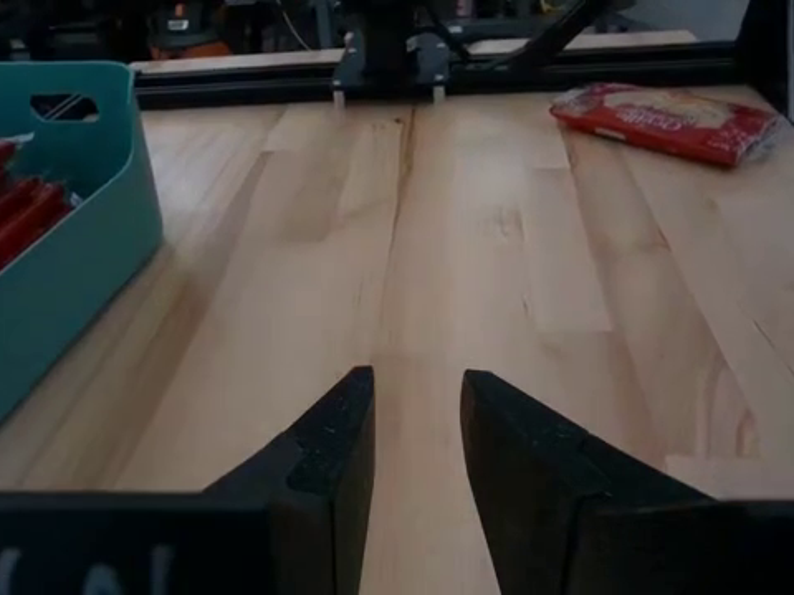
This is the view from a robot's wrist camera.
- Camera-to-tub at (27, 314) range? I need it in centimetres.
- roughly 27.9 cm
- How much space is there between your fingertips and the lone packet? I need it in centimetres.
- roughly 44.8 cm
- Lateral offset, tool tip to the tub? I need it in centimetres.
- left 19.5 cm
